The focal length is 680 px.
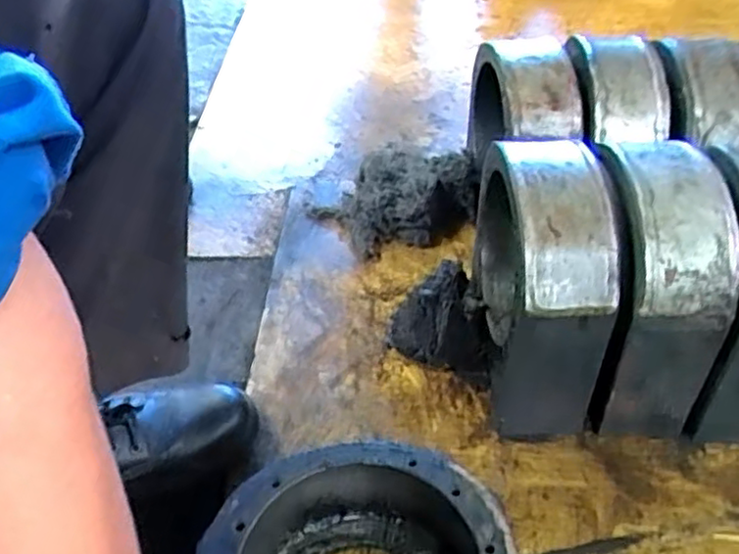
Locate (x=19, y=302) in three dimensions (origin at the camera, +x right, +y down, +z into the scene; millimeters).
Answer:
(-115, 9, 225)

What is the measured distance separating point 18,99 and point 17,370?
0.088 m

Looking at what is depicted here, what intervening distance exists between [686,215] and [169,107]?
416 millimetres

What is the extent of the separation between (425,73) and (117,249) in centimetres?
94.8

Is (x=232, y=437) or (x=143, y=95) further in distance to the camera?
(x=232, y=437)

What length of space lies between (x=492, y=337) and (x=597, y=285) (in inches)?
7.70

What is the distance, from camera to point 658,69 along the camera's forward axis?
77.8 cm

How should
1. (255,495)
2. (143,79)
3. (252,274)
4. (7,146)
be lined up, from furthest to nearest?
(252,274)
(255,495)
(143,79)
(7,146)

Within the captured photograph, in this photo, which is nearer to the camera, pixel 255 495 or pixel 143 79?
pixel 143 79

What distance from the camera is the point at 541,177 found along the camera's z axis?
602 mm

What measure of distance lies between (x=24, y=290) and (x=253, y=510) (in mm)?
332

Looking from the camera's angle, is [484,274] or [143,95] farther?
[484,274]

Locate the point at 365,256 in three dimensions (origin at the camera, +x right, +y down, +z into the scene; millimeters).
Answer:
(-6, -27, 901)

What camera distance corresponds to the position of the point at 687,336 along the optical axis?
58.0cm

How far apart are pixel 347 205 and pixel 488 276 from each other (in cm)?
29.0

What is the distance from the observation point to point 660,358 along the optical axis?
0.598 meters

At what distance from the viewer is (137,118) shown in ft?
1.399

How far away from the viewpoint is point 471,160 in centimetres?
89.4

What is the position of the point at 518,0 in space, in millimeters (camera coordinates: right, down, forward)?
(330, -612, 1507)

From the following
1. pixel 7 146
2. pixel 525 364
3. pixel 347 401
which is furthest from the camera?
pixel 347 401

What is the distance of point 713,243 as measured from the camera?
55.6 centimetres

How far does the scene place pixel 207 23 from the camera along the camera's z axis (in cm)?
154.0

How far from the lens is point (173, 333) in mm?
596
